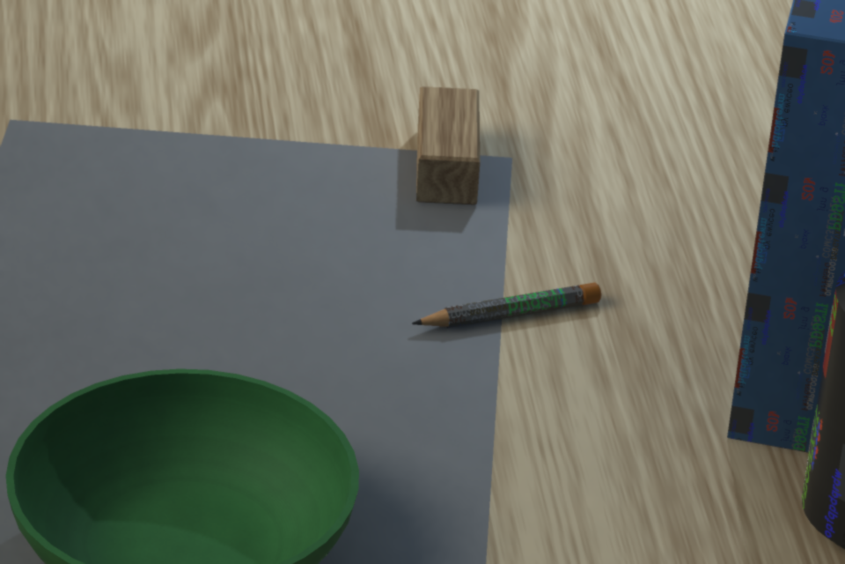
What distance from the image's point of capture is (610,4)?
4.916 feet

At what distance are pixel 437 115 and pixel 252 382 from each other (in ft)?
0.82

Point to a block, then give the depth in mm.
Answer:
(448, 145), 1319 mm

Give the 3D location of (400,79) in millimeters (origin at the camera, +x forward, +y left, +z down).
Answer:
(1421, 11, -103)

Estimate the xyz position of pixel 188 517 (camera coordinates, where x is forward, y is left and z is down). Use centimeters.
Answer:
(111.5, 9.4, 9.4)

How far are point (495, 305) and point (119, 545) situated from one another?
0.23m

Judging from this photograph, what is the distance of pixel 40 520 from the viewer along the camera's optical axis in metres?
1.09

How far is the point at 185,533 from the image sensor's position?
1107mm

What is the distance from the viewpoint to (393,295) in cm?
125.9

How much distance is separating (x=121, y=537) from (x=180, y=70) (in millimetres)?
377

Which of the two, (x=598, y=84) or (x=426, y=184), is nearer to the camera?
(x=426, y=184)

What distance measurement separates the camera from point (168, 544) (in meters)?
1.10

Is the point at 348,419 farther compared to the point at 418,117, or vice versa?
the point at 418,117

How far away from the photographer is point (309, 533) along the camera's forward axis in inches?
43.25

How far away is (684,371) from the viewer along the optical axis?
122.3cm

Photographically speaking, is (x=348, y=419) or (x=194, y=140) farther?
(x=194, y=140)

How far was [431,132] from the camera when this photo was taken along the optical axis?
132.8 centimetres

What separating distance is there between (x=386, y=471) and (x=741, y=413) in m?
0.15
